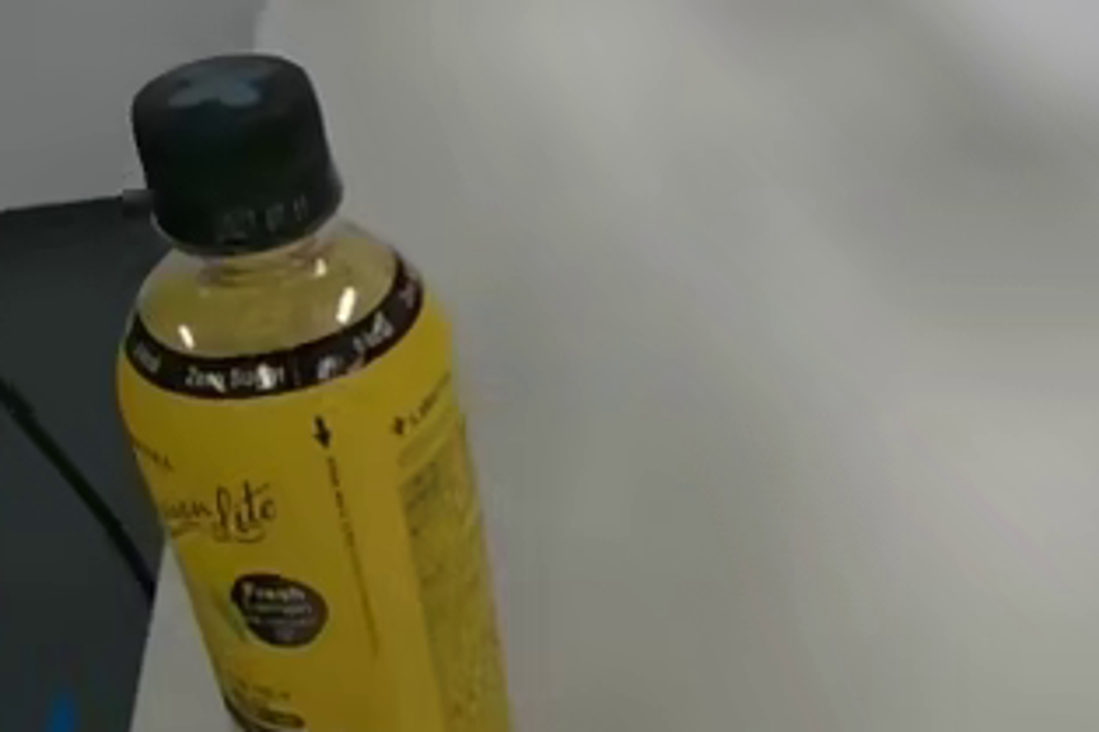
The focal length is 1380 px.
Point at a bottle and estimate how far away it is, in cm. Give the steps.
Position in the image: (316, 502)
Endpoints: (157, 521), (471, 464)
Apparent span = sqrt((471 - 157)**2 + (521 - 464)**2) = 319 px
Actual span ~ 5.9 cm
Distance = focal length * actual span / apparent span = 1380 * 5.9 / 319 = 25.5 cm
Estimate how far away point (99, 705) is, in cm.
132.8
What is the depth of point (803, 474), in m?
0.46
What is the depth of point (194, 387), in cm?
23.1
